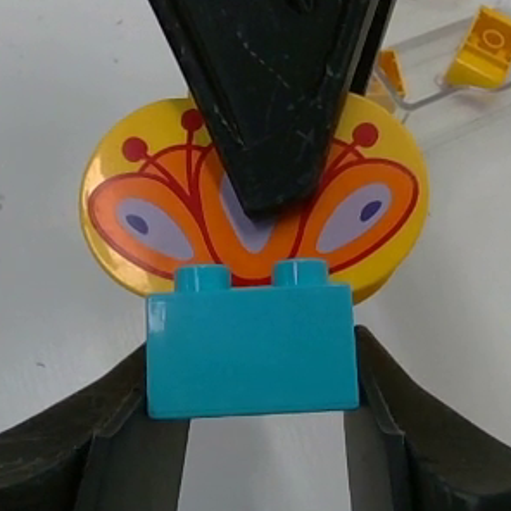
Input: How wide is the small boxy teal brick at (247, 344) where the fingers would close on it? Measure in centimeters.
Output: 2.0 cm
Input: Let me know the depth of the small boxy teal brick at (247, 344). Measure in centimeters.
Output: 10.8 cm
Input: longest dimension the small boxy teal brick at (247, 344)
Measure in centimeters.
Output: 3.3 cm
